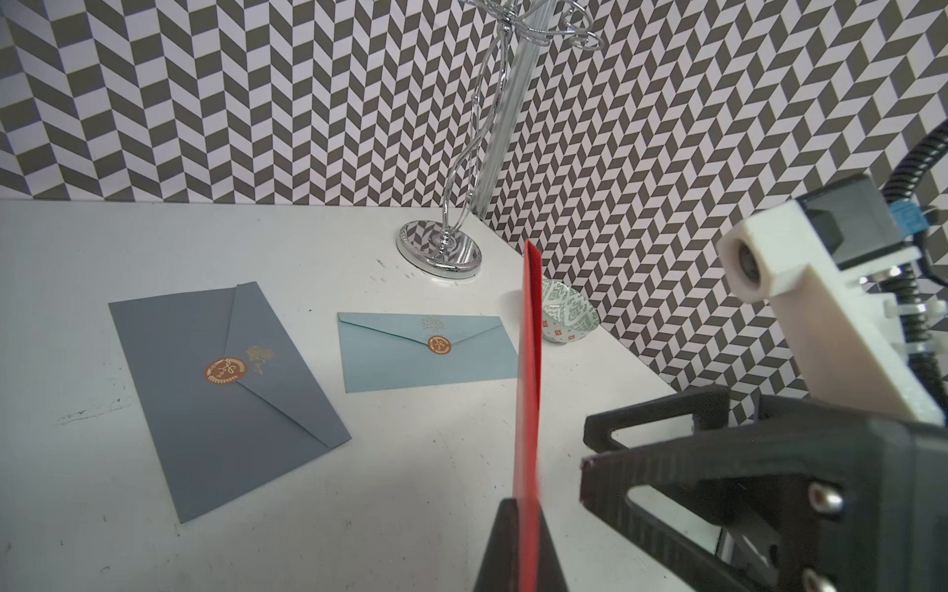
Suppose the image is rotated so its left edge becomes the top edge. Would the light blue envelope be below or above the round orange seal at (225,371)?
below
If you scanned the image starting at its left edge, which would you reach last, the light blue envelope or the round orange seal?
the light blue envelope
